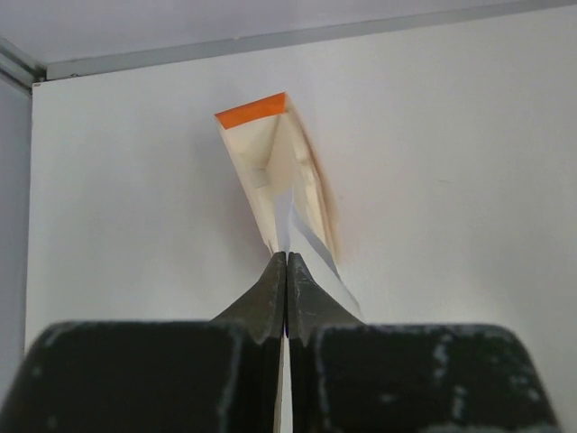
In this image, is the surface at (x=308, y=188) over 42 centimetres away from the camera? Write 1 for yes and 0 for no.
0
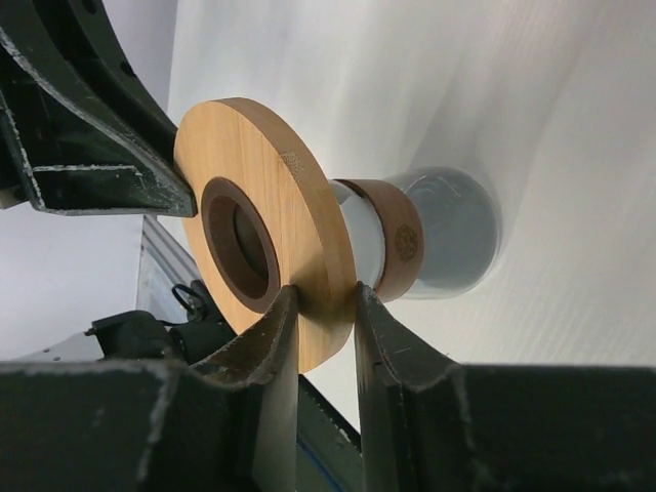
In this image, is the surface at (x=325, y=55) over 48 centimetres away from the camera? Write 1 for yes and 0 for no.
0
